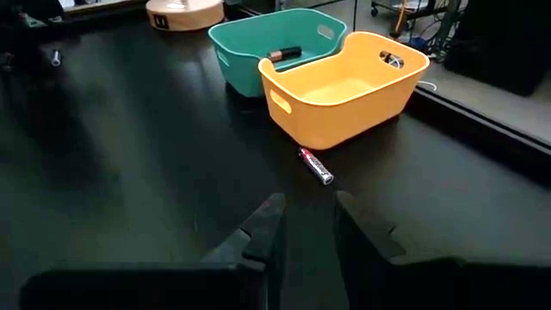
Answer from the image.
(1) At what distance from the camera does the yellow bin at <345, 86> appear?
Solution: 34.5 cm
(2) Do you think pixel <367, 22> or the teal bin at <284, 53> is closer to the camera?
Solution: the teal bin at <284, 53>
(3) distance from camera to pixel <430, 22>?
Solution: 258.9 cm
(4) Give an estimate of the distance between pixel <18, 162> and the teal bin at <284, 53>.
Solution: 32.9 cm
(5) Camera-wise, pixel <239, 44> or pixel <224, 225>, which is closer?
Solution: pixel <224, 225>
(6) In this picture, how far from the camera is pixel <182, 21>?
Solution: 48.0 cm
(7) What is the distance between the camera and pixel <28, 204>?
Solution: 22.5 cm
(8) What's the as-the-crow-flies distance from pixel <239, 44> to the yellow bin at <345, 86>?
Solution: 15.2 cm
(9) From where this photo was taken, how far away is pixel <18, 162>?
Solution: 26.1 cm
